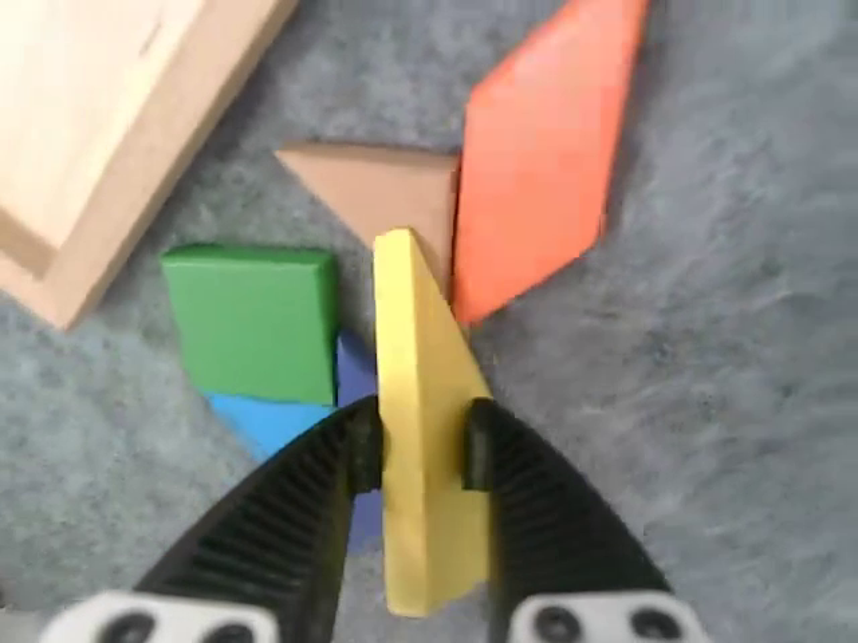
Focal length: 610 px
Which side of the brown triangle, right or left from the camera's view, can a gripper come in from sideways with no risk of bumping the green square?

right

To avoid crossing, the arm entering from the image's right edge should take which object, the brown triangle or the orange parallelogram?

the orange parallelogram

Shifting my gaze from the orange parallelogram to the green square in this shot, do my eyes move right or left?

left

